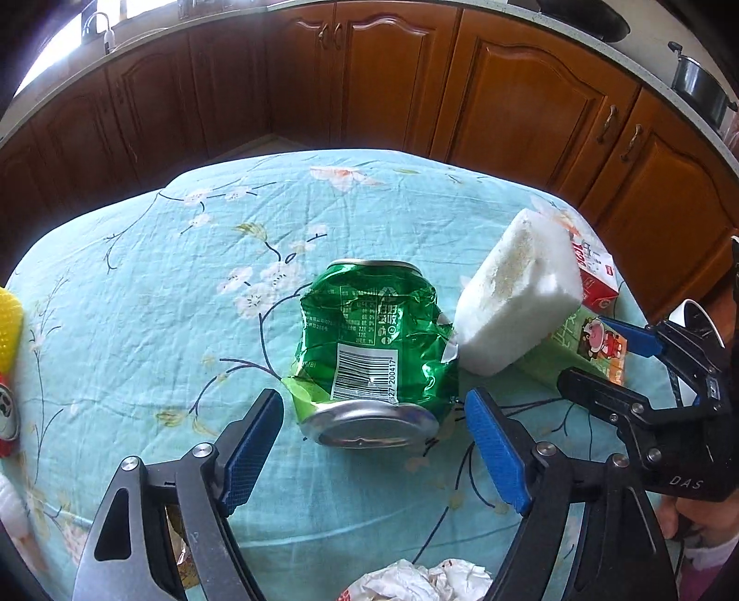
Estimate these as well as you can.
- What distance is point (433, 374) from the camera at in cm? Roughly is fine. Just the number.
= 12
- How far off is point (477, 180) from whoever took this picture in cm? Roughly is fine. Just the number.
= 26
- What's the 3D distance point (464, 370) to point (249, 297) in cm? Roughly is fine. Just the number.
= 13
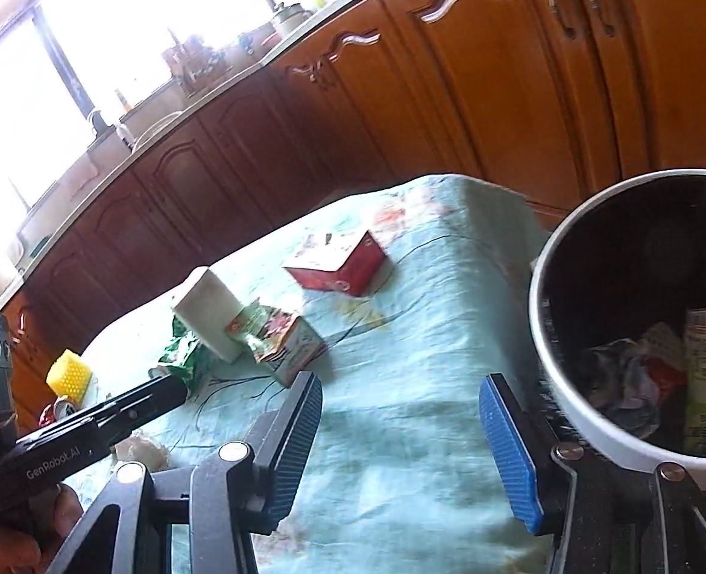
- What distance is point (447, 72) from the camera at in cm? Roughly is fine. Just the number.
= 71
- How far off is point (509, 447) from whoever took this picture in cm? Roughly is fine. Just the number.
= 8
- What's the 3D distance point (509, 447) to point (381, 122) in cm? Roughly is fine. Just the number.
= 112
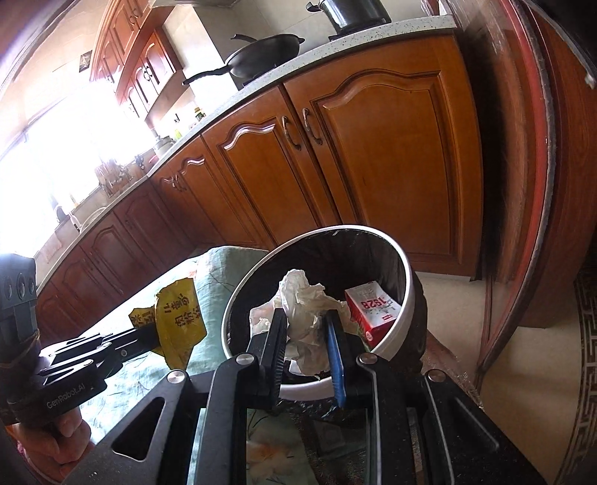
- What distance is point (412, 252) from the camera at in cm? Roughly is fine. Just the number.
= 69
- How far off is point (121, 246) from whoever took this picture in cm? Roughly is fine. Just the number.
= 122
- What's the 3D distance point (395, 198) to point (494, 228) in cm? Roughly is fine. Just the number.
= 35
